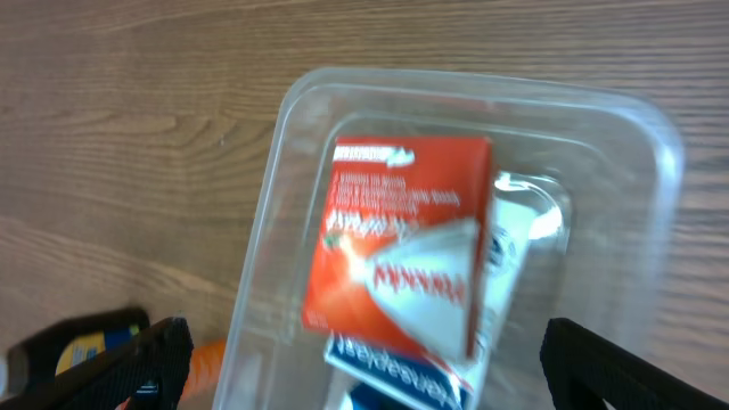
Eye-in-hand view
Is the container at (583, 137) positioned to the left or right of the gripper in this frame? Format: JSON
Answer:
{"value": "right"}
How far does the arm still need to advance before the fingertips are even with the container at (583, 137) in meters? Format: JSON
Answer:
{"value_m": 0.120}
